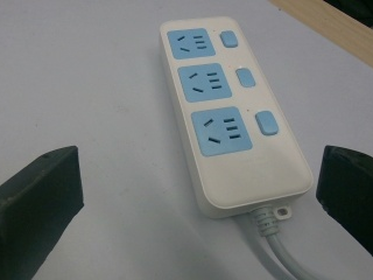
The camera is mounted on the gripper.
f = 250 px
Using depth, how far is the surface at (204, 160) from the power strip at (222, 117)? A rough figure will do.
3 cm
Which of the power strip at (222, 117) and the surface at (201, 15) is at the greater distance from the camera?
The surface at (201, 15)
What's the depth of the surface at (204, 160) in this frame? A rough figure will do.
16 cm
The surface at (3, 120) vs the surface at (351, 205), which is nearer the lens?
The surface at (351, 205)
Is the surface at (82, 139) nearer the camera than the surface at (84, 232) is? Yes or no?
No
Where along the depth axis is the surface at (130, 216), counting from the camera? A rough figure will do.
16 cm
